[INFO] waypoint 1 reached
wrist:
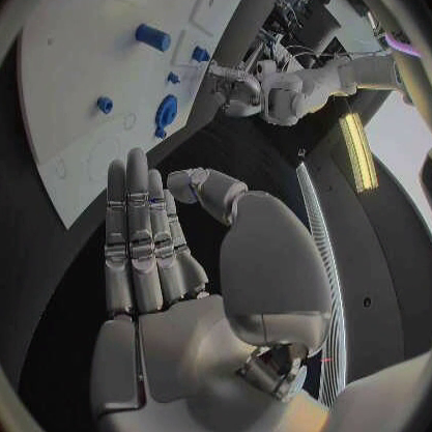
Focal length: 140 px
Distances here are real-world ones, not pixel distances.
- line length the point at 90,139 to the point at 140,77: 9 cm
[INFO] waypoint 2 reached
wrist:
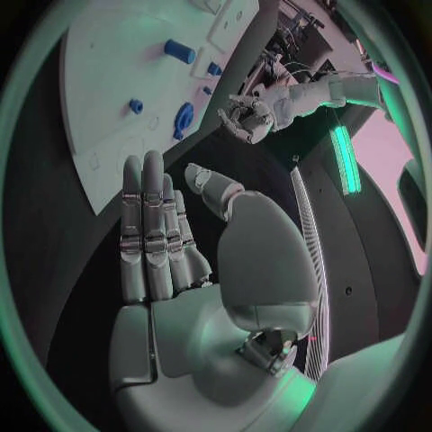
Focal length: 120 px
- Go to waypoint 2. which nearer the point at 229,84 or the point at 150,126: the point at 150,126
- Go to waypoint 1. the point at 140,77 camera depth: 14 cm
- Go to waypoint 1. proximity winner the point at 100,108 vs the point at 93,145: the point at 100,108
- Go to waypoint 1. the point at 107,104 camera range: 10 cm
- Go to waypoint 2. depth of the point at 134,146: 17 cm
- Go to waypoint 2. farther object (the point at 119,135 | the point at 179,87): the point at 179,87
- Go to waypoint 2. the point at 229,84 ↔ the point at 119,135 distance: 49 cm
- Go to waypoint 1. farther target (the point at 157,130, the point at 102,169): the point at 157,130
